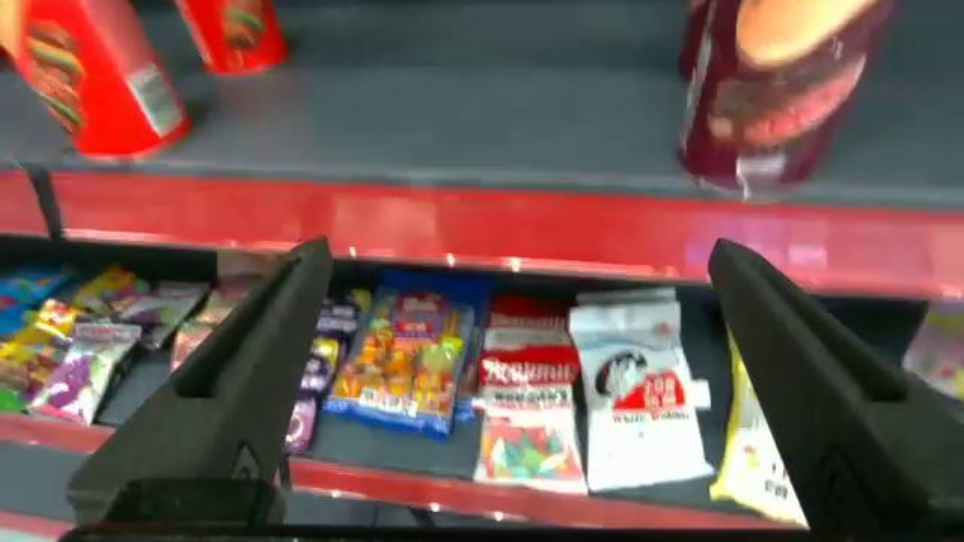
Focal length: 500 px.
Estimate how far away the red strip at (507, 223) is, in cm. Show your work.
Actual size ≈ 4.0 cm
Endpoints: (505, 268), (509, 191)
Apparent size = √((509 − 505)² + (268 − 191)²) = 77 px
Depth = focal length × actual size ÷ apparent size = 500 × 4.0 ÷ 77 = 26.0 cm
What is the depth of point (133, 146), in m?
0.294
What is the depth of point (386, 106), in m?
0.331
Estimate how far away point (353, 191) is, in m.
0.267
